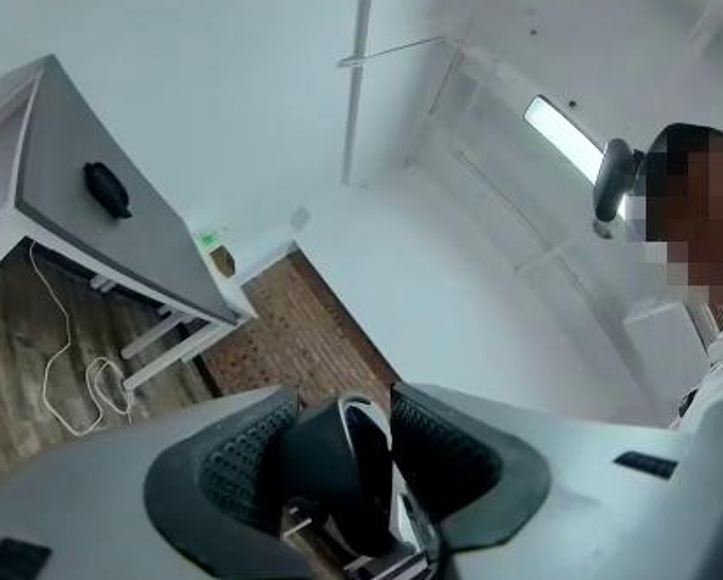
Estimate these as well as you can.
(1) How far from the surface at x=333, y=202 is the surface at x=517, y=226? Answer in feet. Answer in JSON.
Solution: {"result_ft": 5.3}
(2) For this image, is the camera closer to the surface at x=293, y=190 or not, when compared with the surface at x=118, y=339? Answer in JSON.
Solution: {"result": false}
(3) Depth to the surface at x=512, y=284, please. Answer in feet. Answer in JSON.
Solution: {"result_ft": 7.3}
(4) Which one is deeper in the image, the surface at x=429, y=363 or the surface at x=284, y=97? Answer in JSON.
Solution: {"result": "surface at x=429, y=363"}
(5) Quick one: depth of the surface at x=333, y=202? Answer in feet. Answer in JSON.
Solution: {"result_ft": 7.3}
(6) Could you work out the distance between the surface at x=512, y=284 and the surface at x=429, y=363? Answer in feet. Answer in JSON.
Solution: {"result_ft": 3.4}
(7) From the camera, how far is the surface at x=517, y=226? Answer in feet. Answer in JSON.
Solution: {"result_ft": 6.6}
